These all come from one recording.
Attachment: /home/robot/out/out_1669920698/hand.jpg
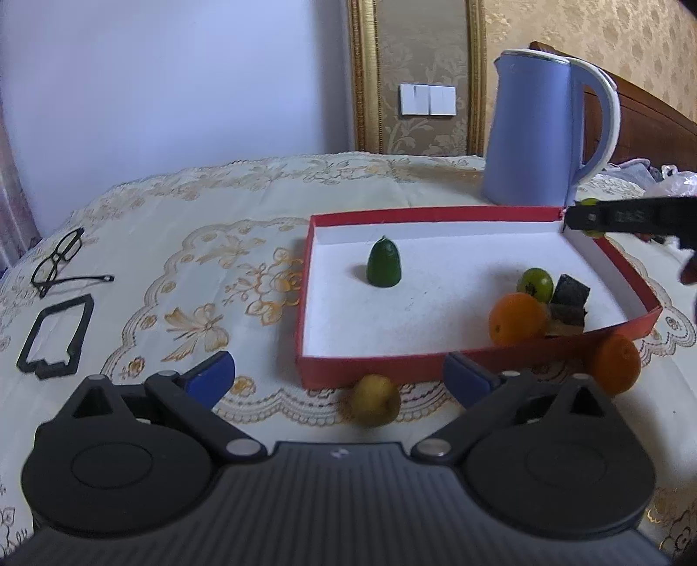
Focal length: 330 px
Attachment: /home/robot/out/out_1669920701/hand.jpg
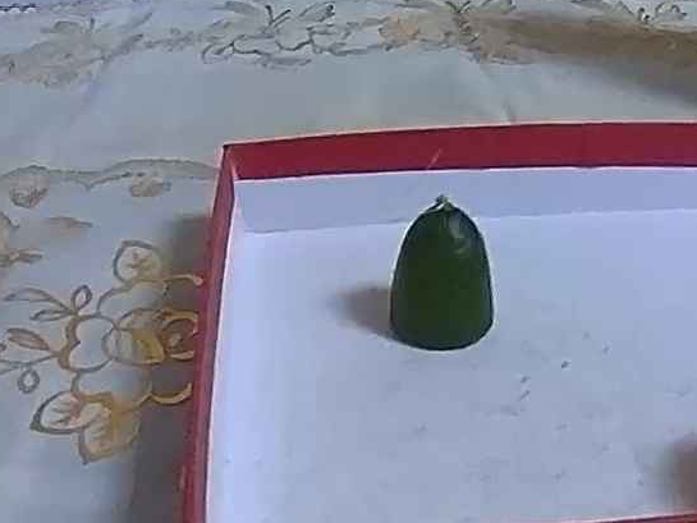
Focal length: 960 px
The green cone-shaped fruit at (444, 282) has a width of 28 millimeters.
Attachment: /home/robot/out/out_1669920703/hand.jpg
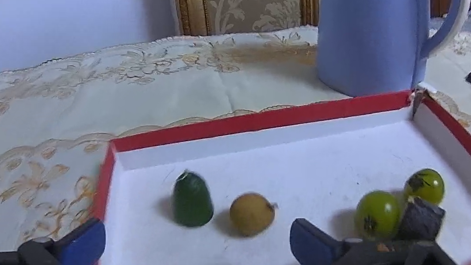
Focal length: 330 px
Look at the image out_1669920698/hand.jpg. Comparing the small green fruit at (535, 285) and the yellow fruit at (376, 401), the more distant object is the small green fruit.
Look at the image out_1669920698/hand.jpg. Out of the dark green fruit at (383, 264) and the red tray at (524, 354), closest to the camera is the red tray.
